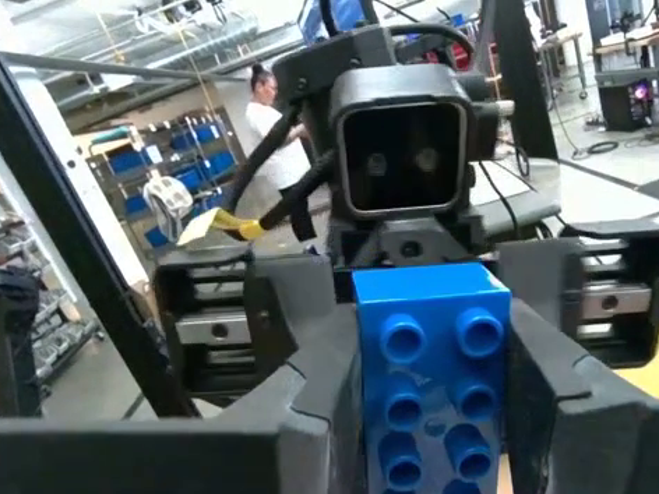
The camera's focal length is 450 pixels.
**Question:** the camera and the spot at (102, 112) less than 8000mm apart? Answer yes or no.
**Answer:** yes

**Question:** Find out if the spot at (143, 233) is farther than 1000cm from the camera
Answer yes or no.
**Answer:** no

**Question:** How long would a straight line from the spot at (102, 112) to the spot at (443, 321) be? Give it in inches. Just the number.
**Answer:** 220.3

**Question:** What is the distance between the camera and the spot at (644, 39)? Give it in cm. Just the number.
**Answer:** 422.7

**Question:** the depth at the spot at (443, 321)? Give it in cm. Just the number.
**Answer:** 8.8

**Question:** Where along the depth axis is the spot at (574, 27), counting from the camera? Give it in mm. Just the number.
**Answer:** 4855

